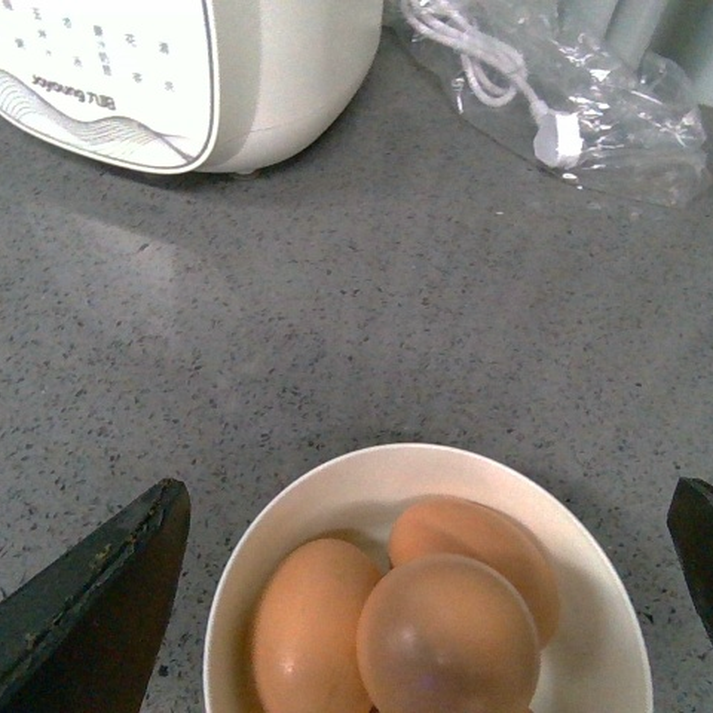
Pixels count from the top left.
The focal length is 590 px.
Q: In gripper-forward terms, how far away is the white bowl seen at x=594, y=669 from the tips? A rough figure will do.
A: Something like 3 centimeters.
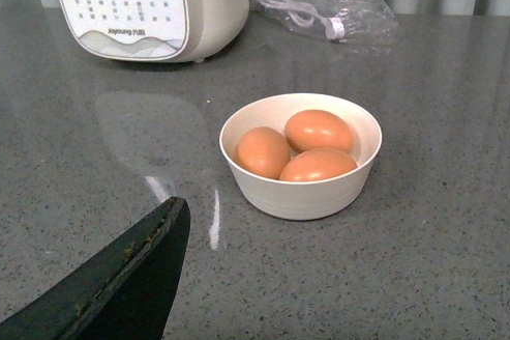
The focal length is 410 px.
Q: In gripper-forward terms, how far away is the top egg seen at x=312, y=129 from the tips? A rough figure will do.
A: Something like 20 centimeters.
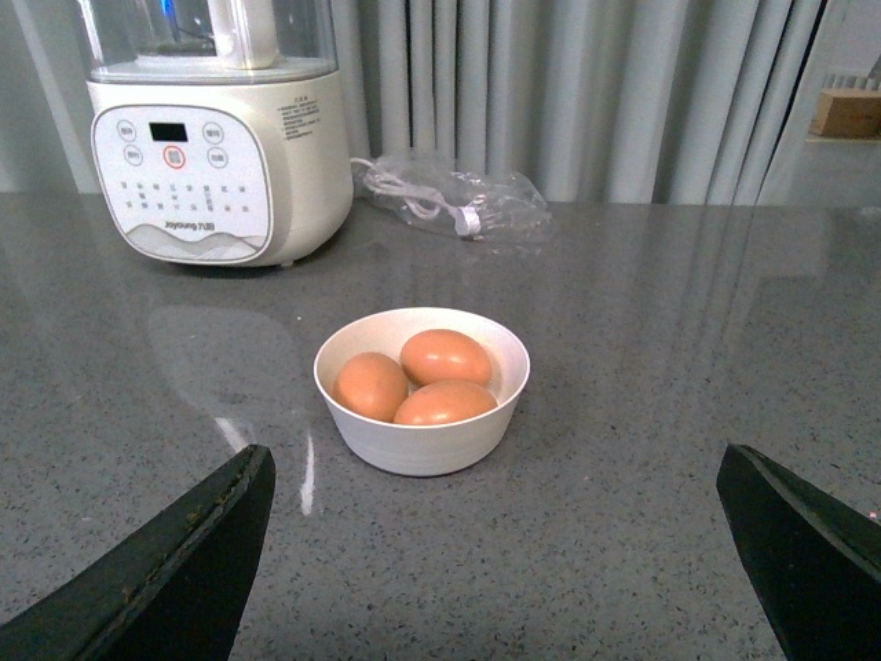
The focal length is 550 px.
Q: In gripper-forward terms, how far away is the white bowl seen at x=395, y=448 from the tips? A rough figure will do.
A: Something like 13 centimeters.
